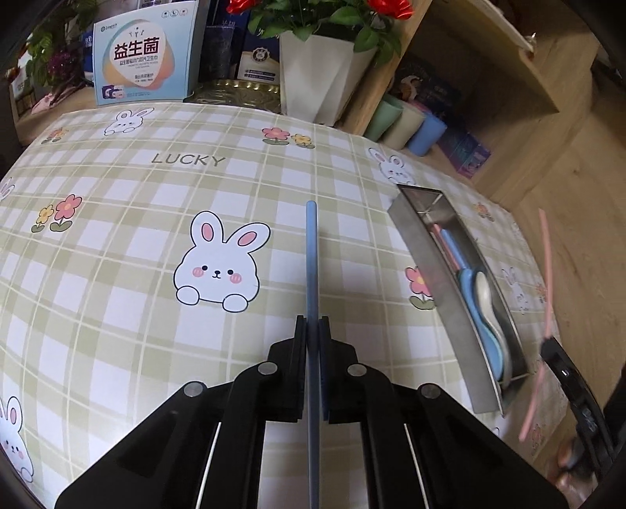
Estimate how far from the lens the checked tablecloth near (117,235) is.
A. 16.7cm
B. 78.4cm
C. 7.7cm
D. 36.2cm
A

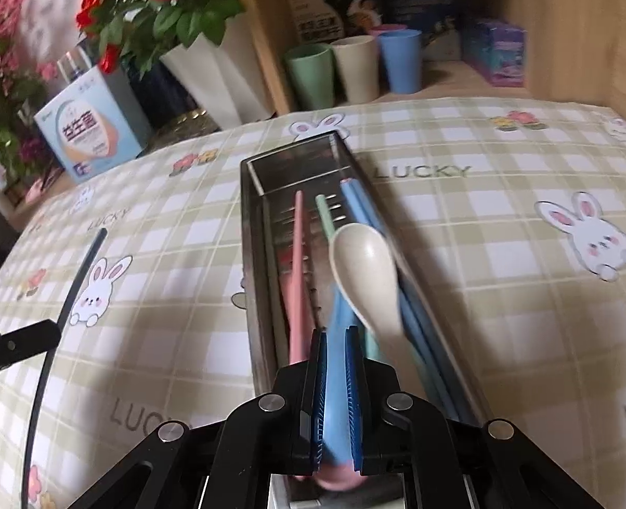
Estimate how far from the lens the cream spoon near (367,272) is.
A. 18.6cm
B. 26.5cm
A

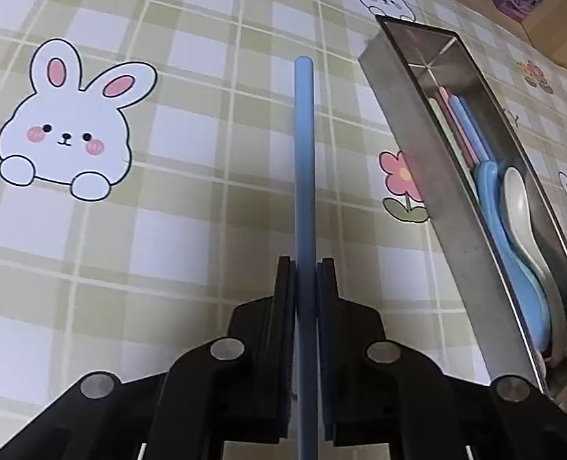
Estimate how far from the lens the blue chopstick near (304,151) is.
A. 7.0cm
B. 14.5cm
B

